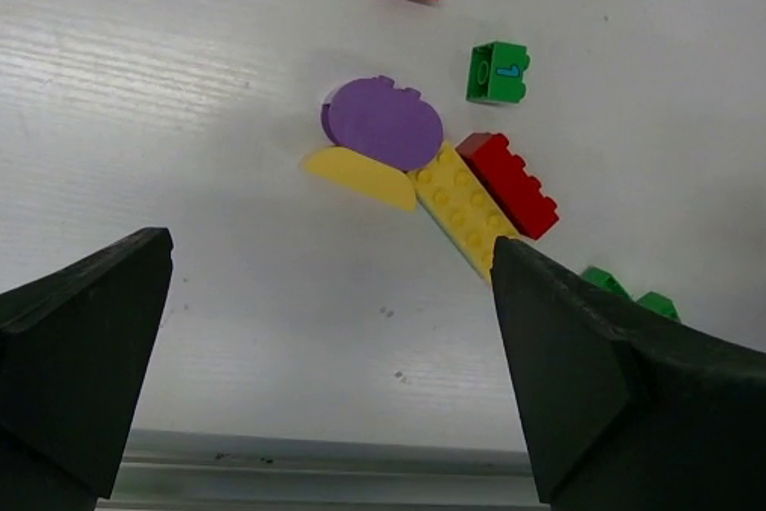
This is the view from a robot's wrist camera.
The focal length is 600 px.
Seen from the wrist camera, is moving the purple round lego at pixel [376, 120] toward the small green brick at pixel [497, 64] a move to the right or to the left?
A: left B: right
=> B
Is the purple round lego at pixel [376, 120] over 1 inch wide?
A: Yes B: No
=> A
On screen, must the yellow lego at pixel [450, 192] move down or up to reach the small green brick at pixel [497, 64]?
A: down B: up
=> B
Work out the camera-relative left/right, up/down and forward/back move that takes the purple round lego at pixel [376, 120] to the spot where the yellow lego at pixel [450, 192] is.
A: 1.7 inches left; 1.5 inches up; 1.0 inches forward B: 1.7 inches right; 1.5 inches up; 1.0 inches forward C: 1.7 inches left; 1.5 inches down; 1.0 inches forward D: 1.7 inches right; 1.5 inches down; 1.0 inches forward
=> D
